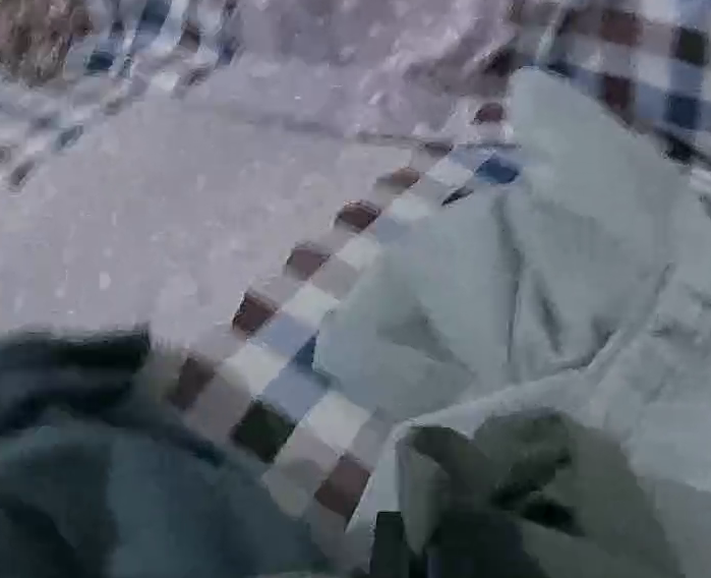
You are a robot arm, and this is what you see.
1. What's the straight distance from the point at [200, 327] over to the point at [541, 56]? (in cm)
The distance is about 28.4 centimetres.
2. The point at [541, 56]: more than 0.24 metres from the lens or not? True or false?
true
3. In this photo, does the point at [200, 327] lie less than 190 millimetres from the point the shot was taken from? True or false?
false
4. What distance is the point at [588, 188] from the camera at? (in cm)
Approximately 25.5 centimetres.
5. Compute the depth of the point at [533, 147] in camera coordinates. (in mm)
Looks like 275 millimetres.
